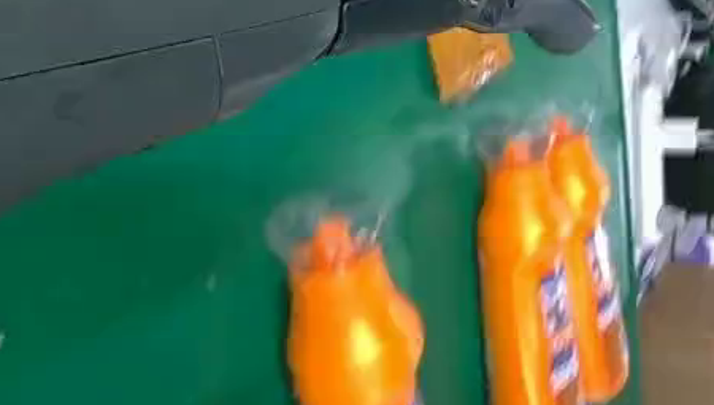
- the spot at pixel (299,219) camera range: 388 millimeters
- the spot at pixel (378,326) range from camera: 360 millimeters
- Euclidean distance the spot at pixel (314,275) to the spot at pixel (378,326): 43 millimeters
